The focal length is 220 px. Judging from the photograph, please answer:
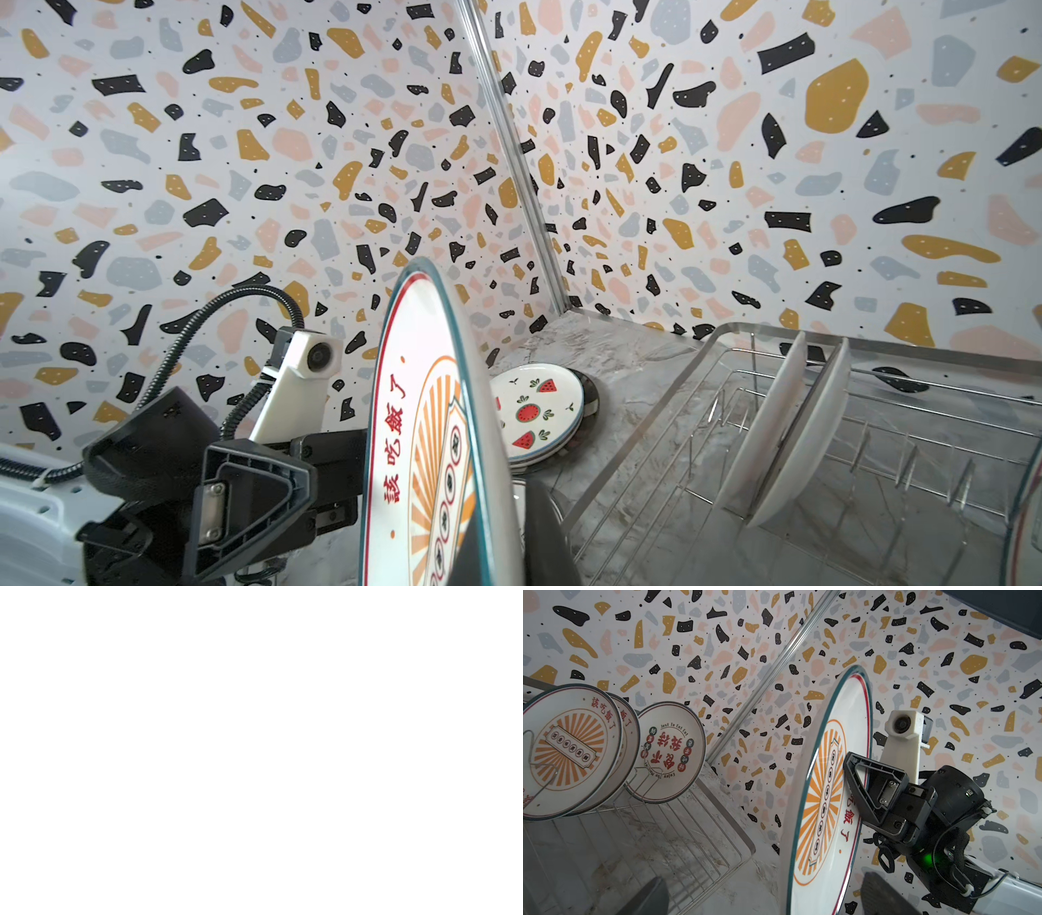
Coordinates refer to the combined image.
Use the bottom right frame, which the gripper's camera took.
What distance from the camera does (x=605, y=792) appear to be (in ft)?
0.876

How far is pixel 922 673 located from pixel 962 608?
0.672 ft

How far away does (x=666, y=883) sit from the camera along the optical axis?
34.7 centimetres

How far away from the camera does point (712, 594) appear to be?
54.6cm

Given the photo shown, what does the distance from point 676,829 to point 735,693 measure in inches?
20.26

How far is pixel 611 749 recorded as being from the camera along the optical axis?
0.895 feet

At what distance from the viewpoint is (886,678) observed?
2.507 feet

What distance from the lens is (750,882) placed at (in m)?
0.500

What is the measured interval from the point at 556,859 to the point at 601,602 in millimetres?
416

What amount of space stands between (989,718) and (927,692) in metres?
0.163

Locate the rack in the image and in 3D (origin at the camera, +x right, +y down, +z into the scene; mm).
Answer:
(673, 827), at (-229, 148, 449)

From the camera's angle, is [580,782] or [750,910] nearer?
[580,782]

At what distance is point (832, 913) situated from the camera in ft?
0.663

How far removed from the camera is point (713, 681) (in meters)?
0.715

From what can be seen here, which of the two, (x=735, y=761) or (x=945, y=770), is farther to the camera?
(x=735, y=761)

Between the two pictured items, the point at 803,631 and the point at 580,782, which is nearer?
the point at 580,782

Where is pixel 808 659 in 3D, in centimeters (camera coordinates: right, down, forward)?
(9.3, -31.8, 84.9)

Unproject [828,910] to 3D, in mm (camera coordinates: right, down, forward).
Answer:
(39, 128, 196)
